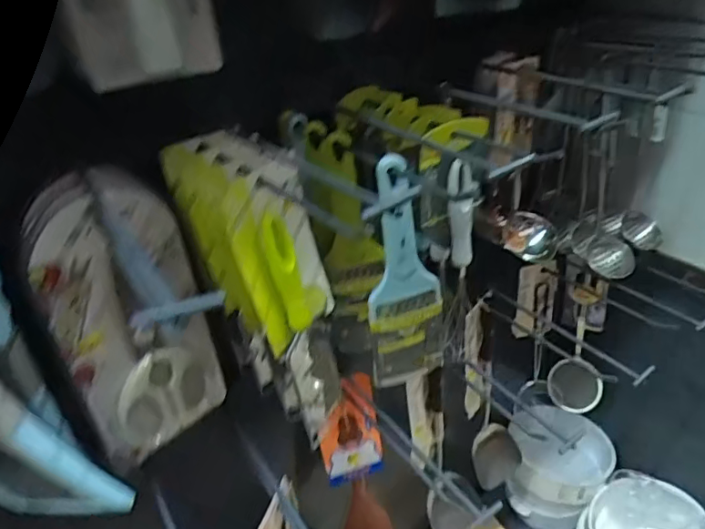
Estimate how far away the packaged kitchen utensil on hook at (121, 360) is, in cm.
48.7
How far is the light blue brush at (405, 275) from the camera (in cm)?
50.6
